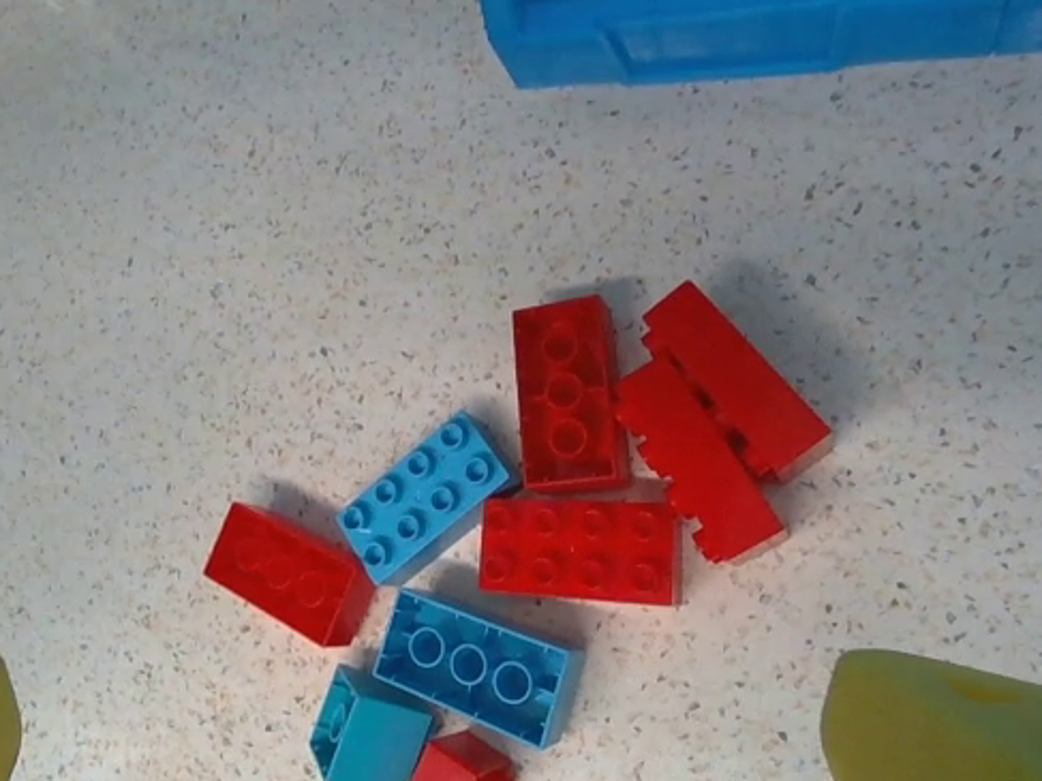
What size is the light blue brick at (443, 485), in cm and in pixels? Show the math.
Real size ≈ 6.2 cm
Endpoints: (361, 557), (491, 445)
Size in pixels = √((491 − 361)² + (557 − 445)²) = 172 px
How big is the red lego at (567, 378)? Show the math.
Real size ≈ 6.5 cm
Endpoints: (560, 303), (579, 490)
Size in pixels = √((579 − 560)² + (490 − 303)²) = 188 px
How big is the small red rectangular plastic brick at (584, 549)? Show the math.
Real size ≈ 6.4 cm
Endpoints: (483, 544), (679, 555)
Size in pixels = √((679 − 483)² + (555 − 544)²) = 196 px
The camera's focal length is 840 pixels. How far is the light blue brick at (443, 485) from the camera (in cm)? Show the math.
Depth = focal length × real size / size in pixels = 840 × 6.2 / 172 = 30.3 cm
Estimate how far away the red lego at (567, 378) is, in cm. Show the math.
Depth = focal length × real size / size in pixels = 840 × 6.5 / 188 = 29.0 cm
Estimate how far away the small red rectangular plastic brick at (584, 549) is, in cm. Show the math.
Depth = focal length × real size / size in pixels = 840 × 6.4 / 196 = 27.4 cm
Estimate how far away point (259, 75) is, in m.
0.421
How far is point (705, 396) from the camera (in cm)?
25.9
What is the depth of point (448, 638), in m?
0.286
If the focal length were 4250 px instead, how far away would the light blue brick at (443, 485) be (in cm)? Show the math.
Depth = focal length × real size / size in pixels = 4250 × 6.2 / 172 = 153.2 cm
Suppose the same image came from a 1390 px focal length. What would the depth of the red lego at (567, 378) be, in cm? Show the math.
Depth = focal length × real size / size in pixels = 1390 × 6.5 / 188 = 48.1 cm
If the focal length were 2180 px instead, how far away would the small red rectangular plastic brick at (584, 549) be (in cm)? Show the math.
Depth = focal length × real size / size in pixels = 2180 × 6.4 / 196 = 71.2 cm
